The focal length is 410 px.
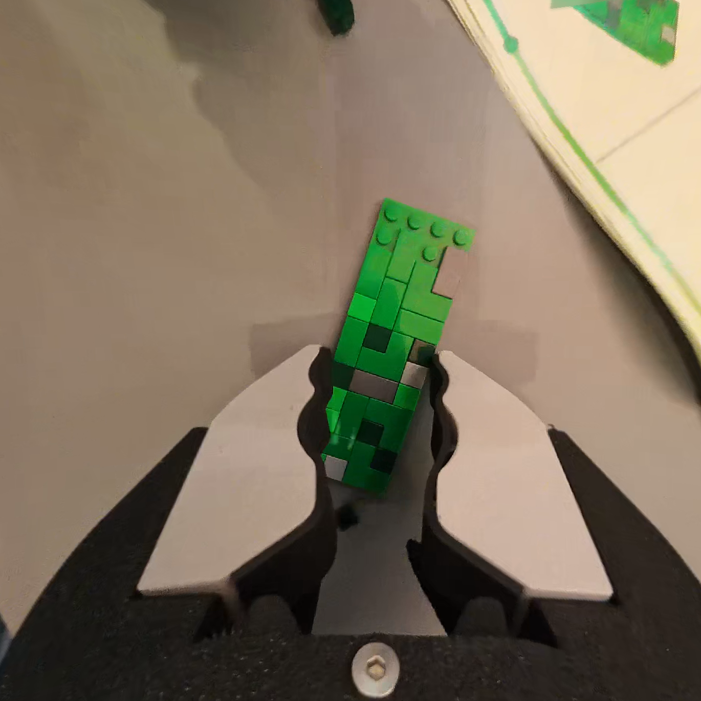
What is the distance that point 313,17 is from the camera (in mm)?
142

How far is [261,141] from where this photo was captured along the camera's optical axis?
14.6 centimetres

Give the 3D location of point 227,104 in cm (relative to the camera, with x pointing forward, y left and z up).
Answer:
(14.6, 3.9, 7.9)

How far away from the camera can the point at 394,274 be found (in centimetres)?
13.9

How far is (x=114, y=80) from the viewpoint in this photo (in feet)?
0.487

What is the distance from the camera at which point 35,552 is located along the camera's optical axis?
162mm

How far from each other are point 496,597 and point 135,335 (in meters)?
0.143

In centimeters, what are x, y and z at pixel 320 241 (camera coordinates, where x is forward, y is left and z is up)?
(14.6, 0.9, 3.7)

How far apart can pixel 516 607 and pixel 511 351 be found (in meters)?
0.099

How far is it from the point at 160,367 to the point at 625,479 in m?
0.175

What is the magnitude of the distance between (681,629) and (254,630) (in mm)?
59

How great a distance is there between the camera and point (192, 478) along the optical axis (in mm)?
80

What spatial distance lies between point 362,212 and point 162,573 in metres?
0.119

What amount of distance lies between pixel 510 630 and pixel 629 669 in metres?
0.017

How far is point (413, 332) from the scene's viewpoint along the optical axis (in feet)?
0.457

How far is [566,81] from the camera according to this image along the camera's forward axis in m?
0.135

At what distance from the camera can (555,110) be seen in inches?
5.33

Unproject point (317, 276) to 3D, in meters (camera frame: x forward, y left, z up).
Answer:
(0.147, 0.010, 0.025)
